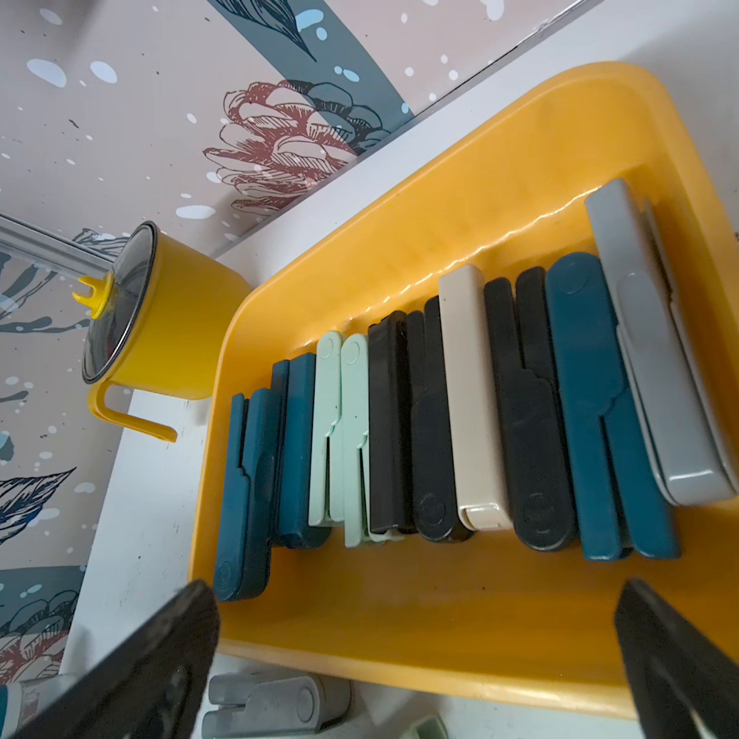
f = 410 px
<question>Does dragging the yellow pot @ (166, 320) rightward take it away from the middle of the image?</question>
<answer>no</answer>
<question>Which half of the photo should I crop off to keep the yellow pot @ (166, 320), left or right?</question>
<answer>right</answer>
